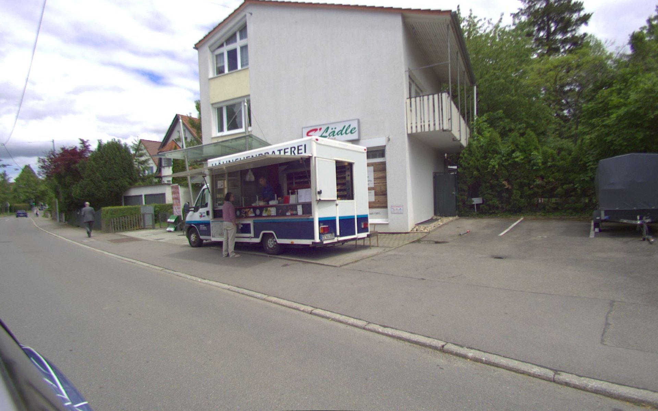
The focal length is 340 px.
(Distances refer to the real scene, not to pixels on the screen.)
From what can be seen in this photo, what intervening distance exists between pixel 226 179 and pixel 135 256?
363 cm

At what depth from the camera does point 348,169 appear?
9.09m

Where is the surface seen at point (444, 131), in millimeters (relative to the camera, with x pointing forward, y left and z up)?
(11807, -4159, 2458)

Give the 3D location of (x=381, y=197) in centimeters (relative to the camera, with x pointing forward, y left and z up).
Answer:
(1270, -215, 24)

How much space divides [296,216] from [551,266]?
17.2 feet

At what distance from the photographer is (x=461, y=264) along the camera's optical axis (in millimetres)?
7004

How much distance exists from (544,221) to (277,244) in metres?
10.2

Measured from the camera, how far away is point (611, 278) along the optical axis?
17.3ft

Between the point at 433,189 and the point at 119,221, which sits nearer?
the point at 433,189

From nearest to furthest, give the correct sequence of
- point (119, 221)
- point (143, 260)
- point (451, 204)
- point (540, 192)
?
point (143, 260) → point (540, 192) → point (451, 204) → point (119, 221)

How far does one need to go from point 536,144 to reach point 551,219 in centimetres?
290

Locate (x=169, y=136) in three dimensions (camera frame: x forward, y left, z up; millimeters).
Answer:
(36425, 16441, 7083)

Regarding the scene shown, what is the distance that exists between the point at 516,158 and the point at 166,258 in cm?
1336

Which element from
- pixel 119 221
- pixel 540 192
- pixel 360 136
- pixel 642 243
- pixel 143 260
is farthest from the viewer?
pixel 119 221

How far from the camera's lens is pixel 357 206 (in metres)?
8.97

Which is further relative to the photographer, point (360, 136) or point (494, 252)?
point (360, 136)

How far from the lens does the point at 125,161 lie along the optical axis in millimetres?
25663

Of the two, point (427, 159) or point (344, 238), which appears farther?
point (427, 159)

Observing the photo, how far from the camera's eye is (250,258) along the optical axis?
29.4 feet

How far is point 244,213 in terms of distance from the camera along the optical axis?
948 cm

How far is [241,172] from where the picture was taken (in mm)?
10347

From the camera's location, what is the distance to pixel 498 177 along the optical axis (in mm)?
14477

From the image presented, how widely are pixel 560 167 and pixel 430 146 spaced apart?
5072 mm
